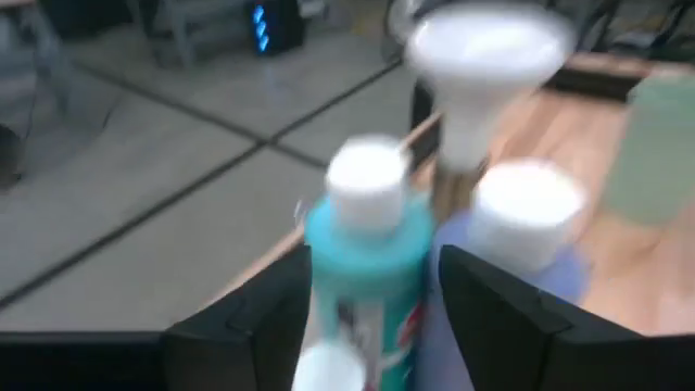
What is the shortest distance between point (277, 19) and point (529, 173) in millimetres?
3526

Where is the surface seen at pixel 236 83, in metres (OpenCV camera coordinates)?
(-0.937, -0.957, 2.897)

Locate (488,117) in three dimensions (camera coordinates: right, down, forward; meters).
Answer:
(0.089, -0.052, 0.226)

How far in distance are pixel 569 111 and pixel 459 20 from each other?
0.356 meters

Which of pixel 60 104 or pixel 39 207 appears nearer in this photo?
pixel 39 207

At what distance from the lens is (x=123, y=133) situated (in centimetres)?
234.0

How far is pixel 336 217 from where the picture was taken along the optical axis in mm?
123

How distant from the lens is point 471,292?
84 mm

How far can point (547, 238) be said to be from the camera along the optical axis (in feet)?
0.329

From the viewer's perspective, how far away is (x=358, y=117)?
2.301 meters

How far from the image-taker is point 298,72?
9.789 feet

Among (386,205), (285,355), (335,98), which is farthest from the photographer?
(335,98)

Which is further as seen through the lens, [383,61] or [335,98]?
[383,61]

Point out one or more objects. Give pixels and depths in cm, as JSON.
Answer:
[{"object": "teal bottle", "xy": [365, 260], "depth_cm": 12.0}]

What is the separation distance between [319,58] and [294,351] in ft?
11.172

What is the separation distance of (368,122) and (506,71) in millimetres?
2100

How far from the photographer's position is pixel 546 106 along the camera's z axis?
1.601 ft

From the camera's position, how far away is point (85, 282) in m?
1.390
